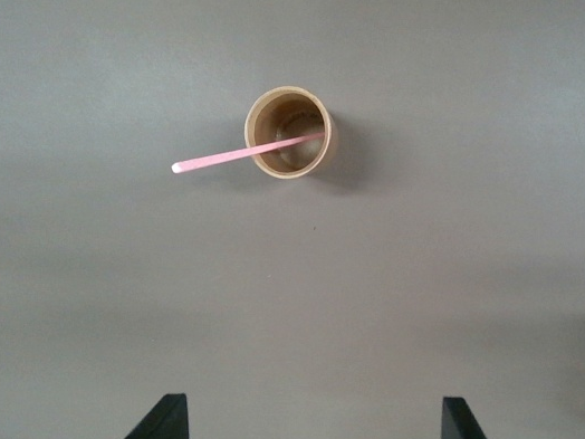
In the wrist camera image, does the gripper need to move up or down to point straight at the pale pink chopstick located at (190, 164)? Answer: Up.
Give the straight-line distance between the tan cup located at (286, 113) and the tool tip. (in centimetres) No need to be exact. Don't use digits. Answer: Thirty-seven centimetres.
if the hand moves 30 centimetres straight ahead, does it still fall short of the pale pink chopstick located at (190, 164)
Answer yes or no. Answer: No.
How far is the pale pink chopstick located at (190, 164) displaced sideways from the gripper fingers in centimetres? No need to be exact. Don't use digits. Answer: Left by eleven centimetres.
